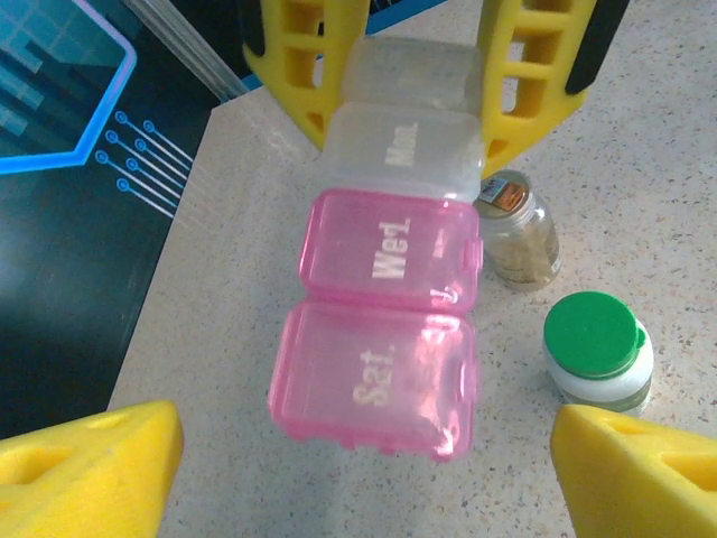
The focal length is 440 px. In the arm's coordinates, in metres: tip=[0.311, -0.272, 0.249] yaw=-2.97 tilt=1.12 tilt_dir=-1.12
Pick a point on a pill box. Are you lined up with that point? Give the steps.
Pill box: pixel (382, 378)
Spot straight below the gripper: (364, 428)
Error right in the image ≈ 0.010 m
Error up in the image ≈ 0.006 m
Image right, in the arm's axes = (cos(yaw), sin(yaw)) = (cos(-2.97), sin(-2.97)) = (-0.985, -0.171)
Image up, in the arm's axes = (-sin(yaw), cos(yaw)) = (0.171, -0.985)
Move = error right × image right + error up × image up = 0.010 × (-0.985, -0.171) + 0.006 × (0.171, -0.985) = (-0.009, -0.008) m
Target = tip + move = (0.311, -0.272) + (-0.009, -0.008) = (0.302, -0.280) m
Length of the move = √((-0.009)² + (-0.008)²) = 0.012 m
Lined up (within 0.02 m)? 0.012 < 0.02, so yes
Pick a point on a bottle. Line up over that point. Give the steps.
Bottle: pixel (598, 346)
Spot straight below the gripper: (364, 428)
Error right in the image ≈ 0.048 m
Error up in the image ≈ 0.055 m
Image right, in the arm's axes = (cos(yaw), sin(yaw)) = (cos(-2.97), sin(-2.97)) = (-0.985, -0.171)
Image up, in the arm's axes = (-sin(yaw), cos(yaw)) = (0.171, -0.985)
Move = error right × image right + error up × image up = 0.048 × (-0.985, -0.171) + 0.055 × (0.171, -0.985) = (-0.038, -0.062) m
Target = tip + move = (0.311, -0.272) + (-0.038, -0.062) = (0.273, -0.334) m
Length of the move = √((-0.038)² + (-0.062)²) = 0.073 m
Already lined up (within 0.02 m)? 0.073 ≥ 0.02, so no
